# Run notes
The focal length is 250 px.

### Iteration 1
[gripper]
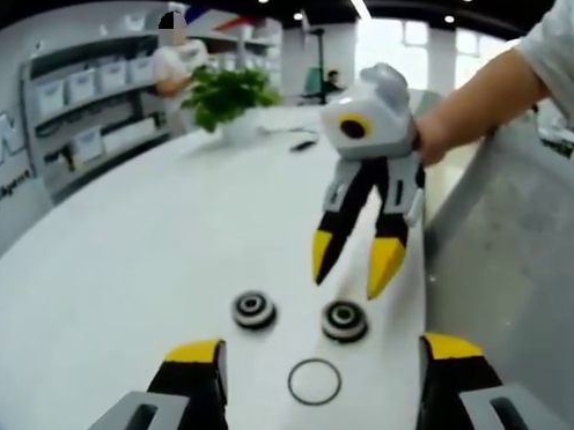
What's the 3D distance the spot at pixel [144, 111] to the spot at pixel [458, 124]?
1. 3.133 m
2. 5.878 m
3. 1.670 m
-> 1.

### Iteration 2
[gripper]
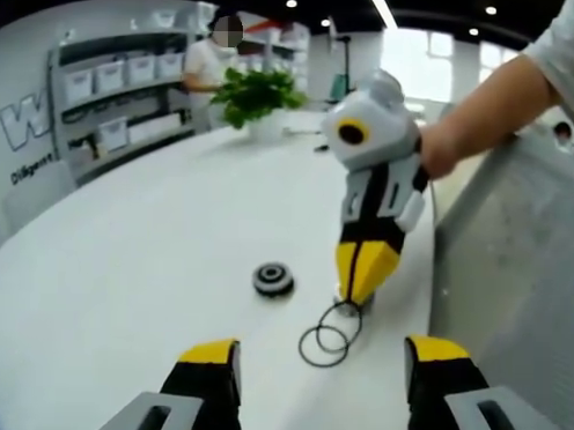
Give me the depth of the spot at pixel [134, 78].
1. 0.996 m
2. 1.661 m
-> 2.
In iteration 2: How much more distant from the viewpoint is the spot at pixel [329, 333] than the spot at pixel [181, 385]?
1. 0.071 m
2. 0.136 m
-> 2.

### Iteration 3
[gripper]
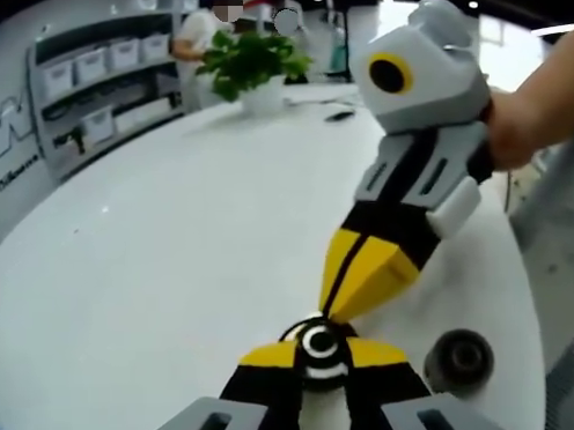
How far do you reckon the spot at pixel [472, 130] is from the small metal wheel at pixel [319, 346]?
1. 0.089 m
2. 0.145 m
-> 2.
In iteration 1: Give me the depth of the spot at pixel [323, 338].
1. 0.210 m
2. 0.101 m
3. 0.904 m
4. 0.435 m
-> 1.
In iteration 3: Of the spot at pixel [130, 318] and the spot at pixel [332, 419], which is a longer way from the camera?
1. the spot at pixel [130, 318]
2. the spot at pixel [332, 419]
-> 1.
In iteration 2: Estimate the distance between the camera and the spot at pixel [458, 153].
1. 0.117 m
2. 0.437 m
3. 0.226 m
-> 3.
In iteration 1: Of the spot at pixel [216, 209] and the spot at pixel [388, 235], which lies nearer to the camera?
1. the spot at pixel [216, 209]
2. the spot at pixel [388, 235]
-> 2.
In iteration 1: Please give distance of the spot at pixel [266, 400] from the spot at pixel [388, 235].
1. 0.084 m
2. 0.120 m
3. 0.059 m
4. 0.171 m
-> 4.
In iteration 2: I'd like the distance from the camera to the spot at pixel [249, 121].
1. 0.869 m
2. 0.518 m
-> 1.
